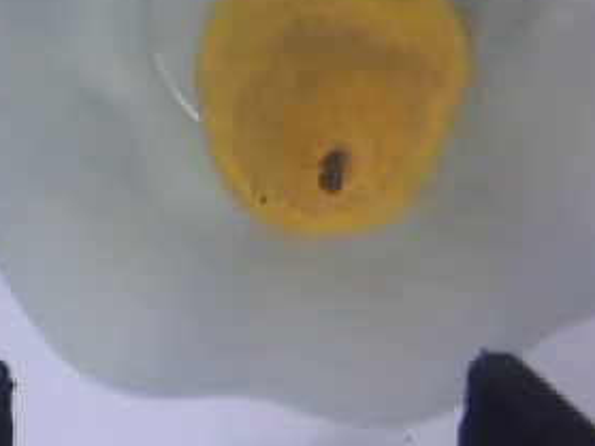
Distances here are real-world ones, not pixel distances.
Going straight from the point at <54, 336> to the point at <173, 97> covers 75 millimetres.
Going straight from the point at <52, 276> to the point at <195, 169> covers 50 millimetres.
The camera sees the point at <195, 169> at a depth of 290 millimetres.
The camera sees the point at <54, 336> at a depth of 293 millimetres.
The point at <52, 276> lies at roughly 291 millimetres from the camera.
